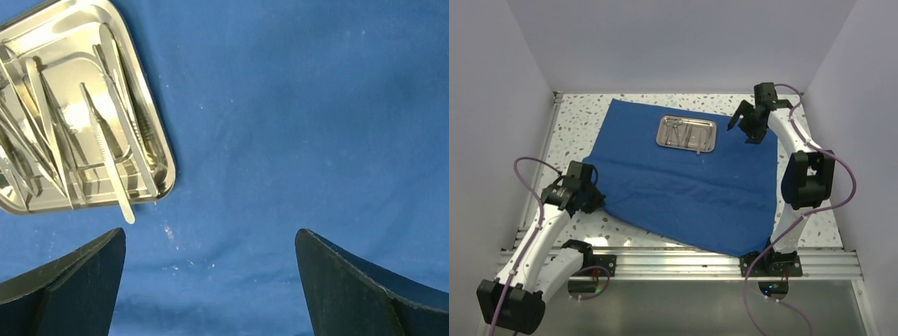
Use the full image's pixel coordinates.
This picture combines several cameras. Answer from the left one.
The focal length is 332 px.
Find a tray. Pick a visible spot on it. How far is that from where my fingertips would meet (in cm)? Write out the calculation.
Where the fingertips would meet: pixel (209, 235), depth ≈ 14.9 cm
Tray: pixel (55, 106), depth ≈ 28.2 cm
Forward = object depth − fingertip depth = 28.2 − 14.9 = 13.3 cm
Right of the fingertips ≈ -13.4 cm
Down from the fingertips ≈ -9.4 cm
Distance = √(forward² + right² + down²) = √(13.3² + (-13.4)² + (-9.4)²) = 21.1 cm
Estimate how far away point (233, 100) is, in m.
0.23
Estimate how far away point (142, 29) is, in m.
0.23
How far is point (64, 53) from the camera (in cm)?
25.3
